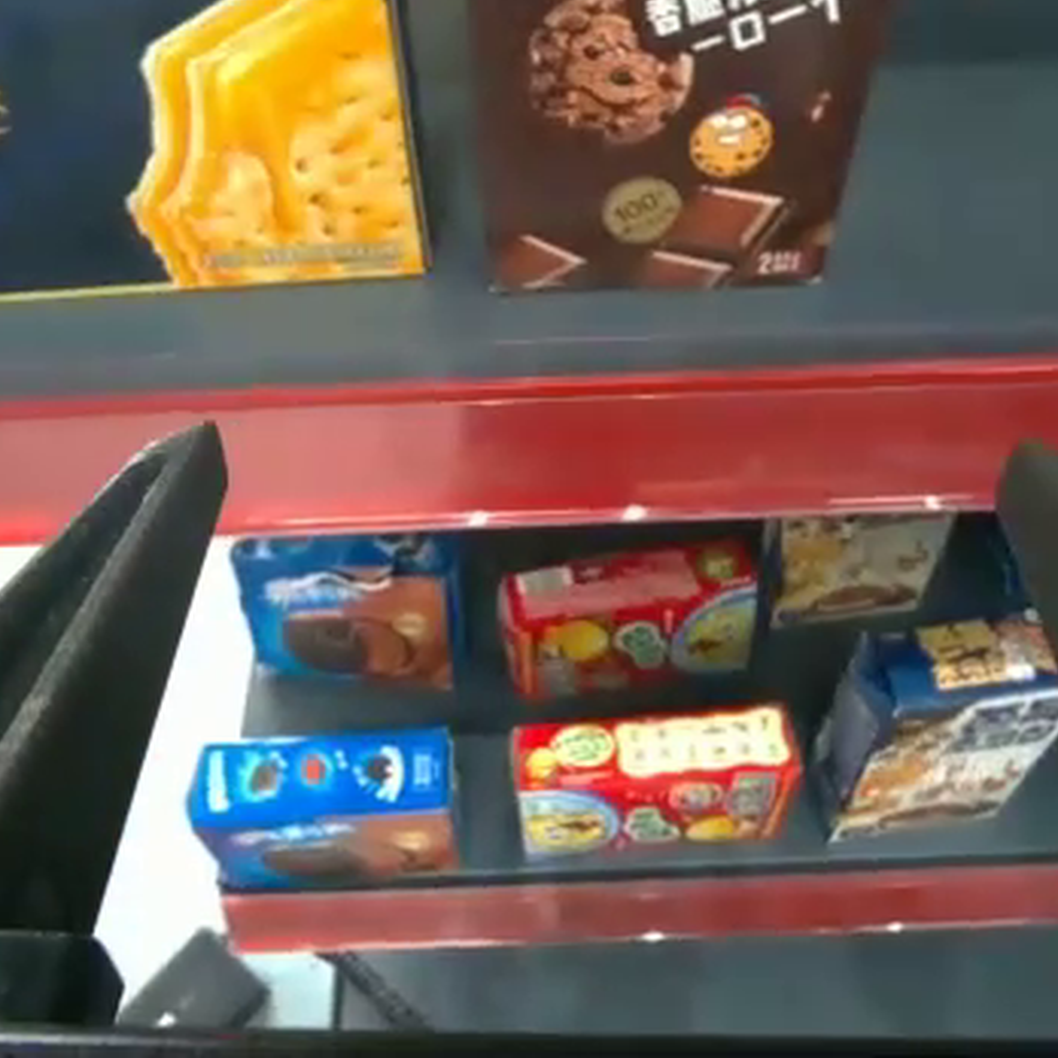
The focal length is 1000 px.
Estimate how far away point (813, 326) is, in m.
0.254
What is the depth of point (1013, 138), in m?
0.305
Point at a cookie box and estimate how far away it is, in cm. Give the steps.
Pixel: (320, 810)
Edge pixels: (193, 819), (451, 802)
Apparent size = √((451 - 193)² + (819 - 802)²) = 259 px
True size ≈ 12.9 cm
Distance from the camera = focal length · true size / apparent size = 1000 · 12.9 / 259 = 49.8 cm
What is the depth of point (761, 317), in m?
0.257
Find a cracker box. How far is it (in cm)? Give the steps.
Pixel: (649, 779)
Edge pixels: (517, 793), (798, 770)
Apparent size = √((798 - 517)² + (793 - 770)²) = 282 px
True size ≈ 14.6 cm
Distance from the camera = focal length · true size / apparent size = 1000 · 14.6 / 282 = 51.8 cm
